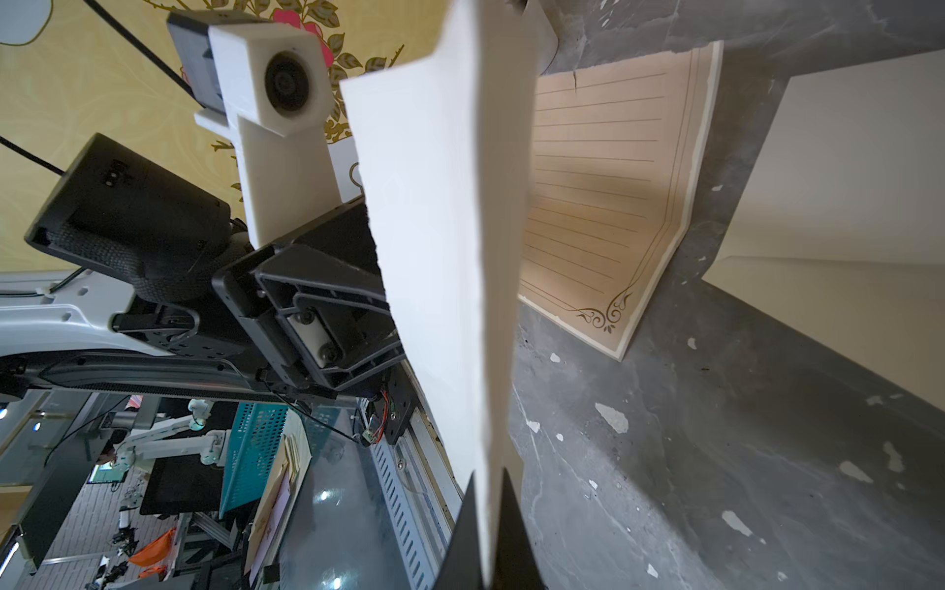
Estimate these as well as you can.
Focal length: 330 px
- Along the tool's pointing axis, how far past the tip is the paper at 625,115?
a: 8.2 in
b: 13.3 in
c: 5.1 in
d: 3.1 in
- a
- pointing at the paper at 625,115: required horizontal and vertical move
a: right: 4.0 in, then up: 3.6 in
b: right: 4.0 in, then down: 3.6 in
c: left: 4.0 in, then down: 3.6 in
d: left: 4.0 in, then up: 3.6 in
- a
